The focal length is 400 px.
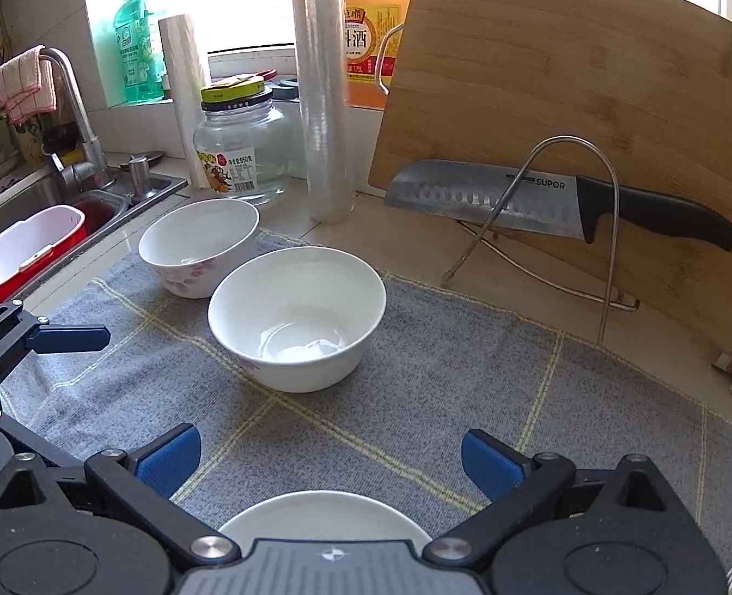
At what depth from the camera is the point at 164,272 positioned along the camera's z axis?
28.4 centimetres

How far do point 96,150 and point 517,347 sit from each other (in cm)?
66.4

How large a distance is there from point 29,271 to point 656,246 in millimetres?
626

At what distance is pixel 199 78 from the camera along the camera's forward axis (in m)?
0.416

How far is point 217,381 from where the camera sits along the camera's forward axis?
256mm

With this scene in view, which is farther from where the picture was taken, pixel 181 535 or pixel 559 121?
pixel 559 121

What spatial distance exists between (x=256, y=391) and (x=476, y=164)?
231 millimetres

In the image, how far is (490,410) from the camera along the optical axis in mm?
243

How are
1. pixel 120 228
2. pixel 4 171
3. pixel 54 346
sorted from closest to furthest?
pixel 54 346
pixel 120 228
pixel 4 171

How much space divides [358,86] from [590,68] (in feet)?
0.802

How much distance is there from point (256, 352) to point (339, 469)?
100mm

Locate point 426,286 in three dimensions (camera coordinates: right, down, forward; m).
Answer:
(0.050, -0.009, 0.332)

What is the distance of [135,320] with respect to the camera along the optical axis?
0.999 ft

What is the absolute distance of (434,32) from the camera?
0.290 m

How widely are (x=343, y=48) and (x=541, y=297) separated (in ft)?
0.902

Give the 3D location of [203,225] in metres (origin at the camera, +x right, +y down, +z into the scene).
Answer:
(-0.150, -0.069, 0.356)

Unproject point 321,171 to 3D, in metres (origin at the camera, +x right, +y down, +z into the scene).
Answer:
(-0.042, -0.125, 0.385)

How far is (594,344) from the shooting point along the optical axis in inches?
11.08

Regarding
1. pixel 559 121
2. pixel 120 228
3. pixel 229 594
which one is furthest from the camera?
pixel 120 228

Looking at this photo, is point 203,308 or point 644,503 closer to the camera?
point 644,503

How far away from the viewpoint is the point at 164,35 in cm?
36.9

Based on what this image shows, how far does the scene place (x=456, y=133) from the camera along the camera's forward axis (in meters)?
0.305

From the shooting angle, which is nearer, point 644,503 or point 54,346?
point 644,503
